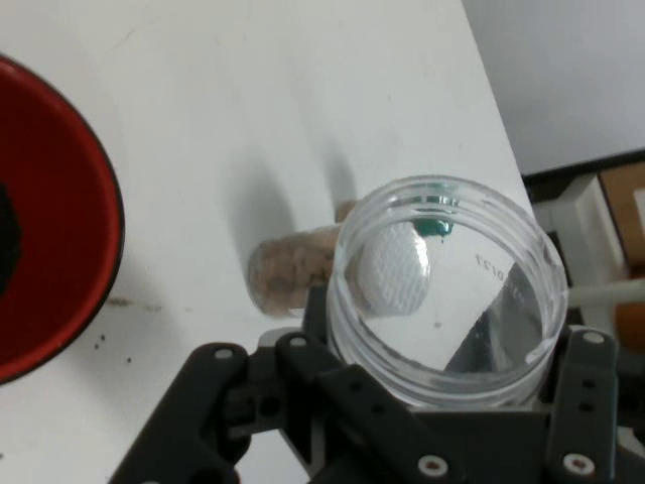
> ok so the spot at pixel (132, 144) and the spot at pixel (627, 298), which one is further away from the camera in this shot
The spot at pixel (627, 298)
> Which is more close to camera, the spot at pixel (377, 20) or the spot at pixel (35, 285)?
The spot at pixel (35, 285)
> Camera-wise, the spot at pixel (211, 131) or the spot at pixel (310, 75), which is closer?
The spot at pixel (211, 131)
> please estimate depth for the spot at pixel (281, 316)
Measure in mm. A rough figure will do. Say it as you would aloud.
Four hundred fifty-one millimetres
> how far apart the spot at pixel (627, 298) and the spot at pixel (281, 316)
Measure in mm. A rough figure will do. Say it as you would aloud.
Nine hundred thirteen millimetres
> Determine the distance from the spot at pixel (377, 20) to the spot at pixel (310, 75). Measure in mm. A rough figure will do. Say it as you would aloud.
One hundred thirty-five millimetres
